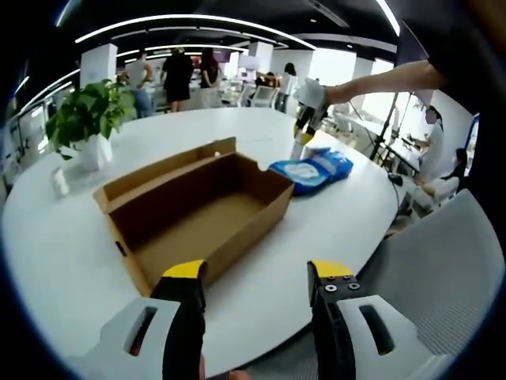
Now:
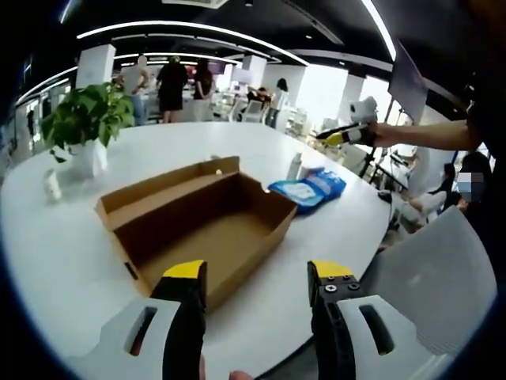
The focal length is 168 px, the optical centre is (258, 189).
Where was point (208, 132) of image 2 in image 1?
[213, 118]
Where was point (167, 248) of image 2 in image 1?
[164, 229]
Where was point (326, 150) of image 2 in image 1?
[337, 134]
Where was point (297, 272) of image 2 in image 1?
[296, 253]
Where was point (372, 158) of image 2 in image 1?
[382, 140]
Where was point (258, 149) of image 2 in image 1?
[263, 131]
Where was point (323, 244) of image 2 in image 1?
[326, 226]
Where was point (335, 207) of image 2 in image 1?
[341, 189]
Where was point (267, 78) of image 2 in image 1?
[275, 64]
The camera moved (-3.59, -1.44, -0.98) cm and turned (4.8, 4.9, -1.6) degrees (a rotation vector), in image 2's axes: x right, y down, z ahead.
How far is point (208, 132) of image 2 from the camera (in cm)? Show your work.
Same point in image 1: (213, 118)
Lens distortion: too large to triangulate
Depth ≈ 86.9 cm
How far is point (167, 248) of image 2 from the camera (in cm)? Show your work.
Same point in image 1: (164, 229)
Lens distortion: too large to triangulate
Depth ≈ 25.9 cm
